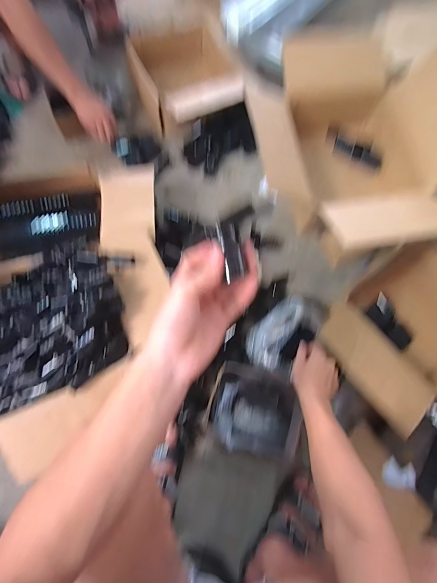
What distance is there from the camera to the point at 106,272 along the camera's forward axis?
0.691 meters

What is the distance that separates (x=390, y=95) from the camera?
0.767m

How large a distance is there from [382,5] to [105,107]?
1166mm

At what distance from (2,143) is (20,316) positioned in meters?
0.766

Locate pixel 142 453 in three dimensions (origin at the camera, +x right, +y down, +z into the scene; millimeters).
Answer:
(-72, 154, 292)

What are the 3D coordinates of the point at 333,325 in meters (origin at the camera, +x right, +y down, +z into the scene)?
(0.262, 0.077, 0.700)

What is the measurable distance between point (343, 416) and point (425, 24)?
53.13 inches

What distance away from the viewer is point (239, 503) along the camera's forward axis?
0.683 meters

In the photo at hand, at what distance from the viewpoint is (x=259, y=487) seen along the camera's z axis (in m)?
0.698

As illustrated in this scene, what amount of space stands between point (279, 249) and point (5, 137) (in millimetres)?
980

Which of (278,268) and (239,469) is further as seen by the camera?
(278,268)

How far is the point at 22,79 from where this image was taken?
108.6cm

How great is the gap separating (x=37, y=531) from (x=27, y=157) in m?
1.100

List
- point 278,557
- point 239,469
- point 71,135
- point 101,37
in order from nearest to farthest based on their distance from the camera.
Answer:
point 278,557 < point 239,469 < point 71,135 < point 101,37

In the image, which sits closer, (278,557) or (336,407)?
(278,557)

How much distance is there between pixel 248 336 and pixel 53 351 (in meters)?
0.438

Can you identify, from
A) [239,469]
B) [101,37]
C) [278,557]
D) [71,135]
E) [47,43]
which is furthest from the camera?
[101,37]

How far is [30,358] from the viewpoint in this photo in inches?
24.08

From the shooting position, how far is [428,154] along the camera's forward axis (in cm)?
68.9

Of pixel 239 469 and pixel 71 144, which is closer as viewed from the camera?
pixel 239 469

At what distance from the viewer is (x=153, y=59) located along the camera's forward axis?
116.8 centimetres

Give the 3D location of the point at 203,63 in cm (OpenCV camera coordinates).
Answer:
(-5.7, -88.7, 119.6)

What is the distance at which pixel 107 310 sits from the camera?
0.632 metres
